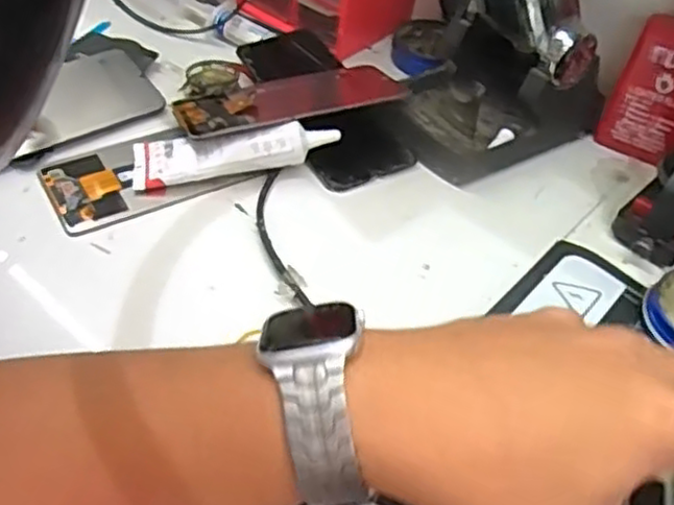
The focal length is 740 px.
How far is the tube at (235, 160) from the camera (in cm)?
49.3
